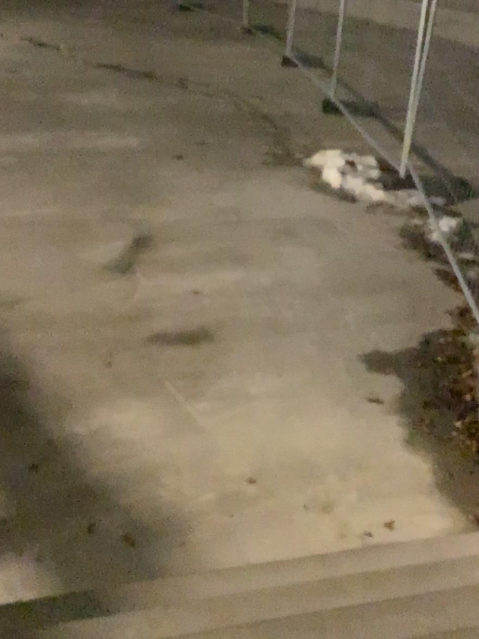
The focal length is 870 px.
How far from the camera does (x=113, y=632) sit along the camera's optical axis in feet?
7.92

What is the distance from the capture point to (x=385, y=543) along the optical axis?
128 inches

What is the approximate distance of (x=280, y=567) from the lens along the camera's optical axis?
2.99m

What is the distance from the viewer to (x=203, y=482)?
3661 millimetres

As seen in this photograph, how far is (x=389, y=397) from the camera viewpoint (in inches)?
171

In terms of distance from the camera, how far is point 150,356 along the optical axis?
4562 millimetres

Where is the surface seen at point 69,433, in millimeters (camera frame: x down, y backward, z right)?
(510, -3905, -761)

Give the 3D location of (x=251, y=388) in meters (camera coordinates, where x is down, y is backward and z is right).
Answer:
(0.35, -4.35, 0.06)

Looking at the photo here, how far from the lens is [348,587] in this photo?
8.73 ft

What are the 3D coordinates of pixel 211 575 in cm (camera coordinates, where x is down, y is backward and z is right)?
(87, -297, -10)

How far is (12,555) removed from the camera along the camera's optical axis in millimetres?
3150

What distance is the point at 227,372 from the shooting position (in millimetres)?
4476
